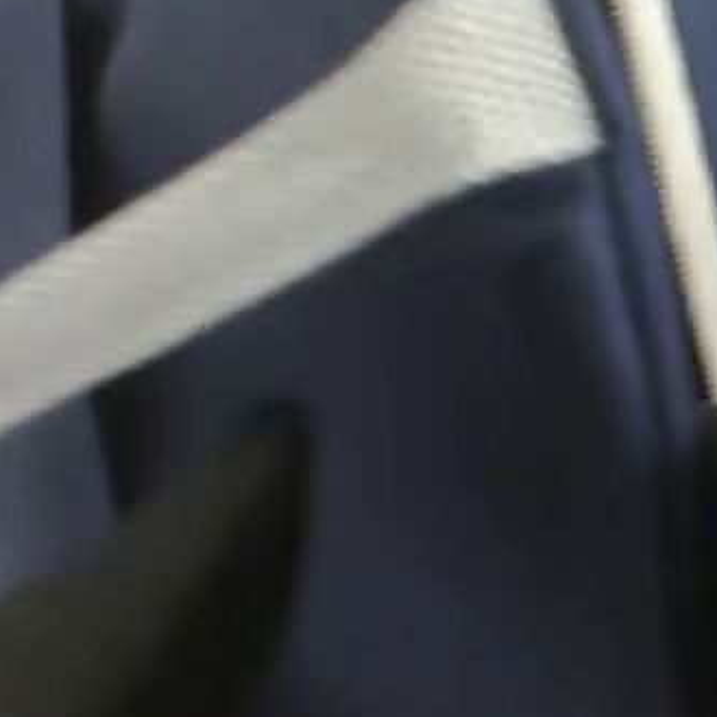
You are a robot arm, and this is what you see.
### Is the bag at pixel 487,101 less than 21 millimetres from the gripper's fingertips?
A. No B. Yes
A

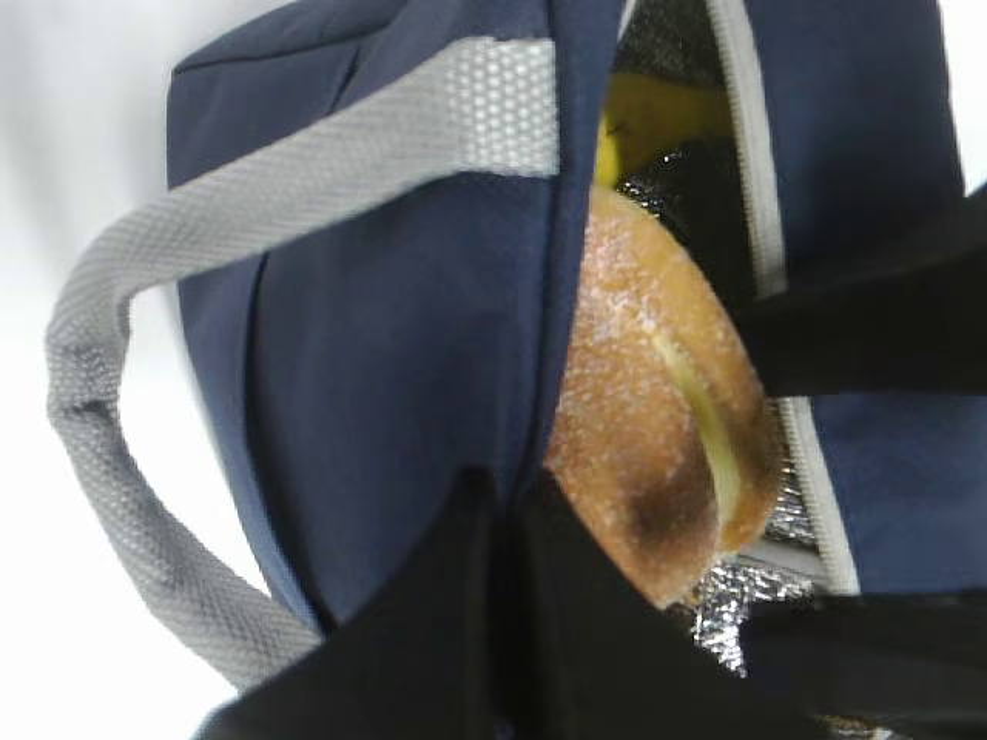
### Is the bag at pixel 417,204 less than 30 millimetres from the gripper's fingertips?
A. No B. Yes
A

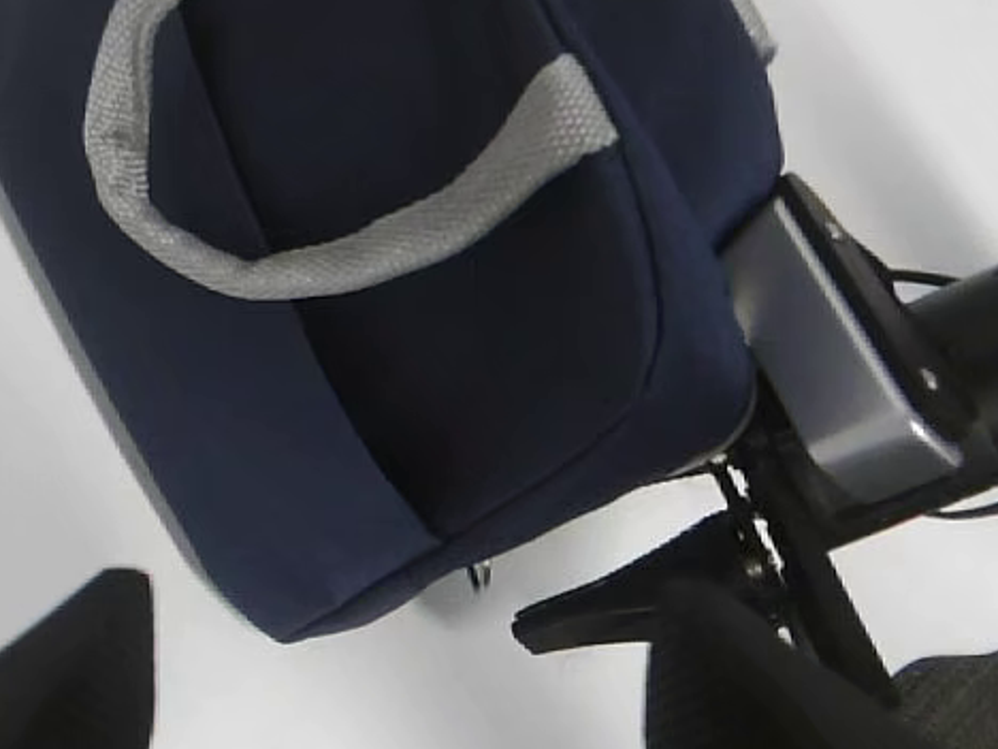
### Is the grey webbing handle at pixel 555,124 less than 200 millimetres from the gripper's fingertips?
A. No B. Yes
B

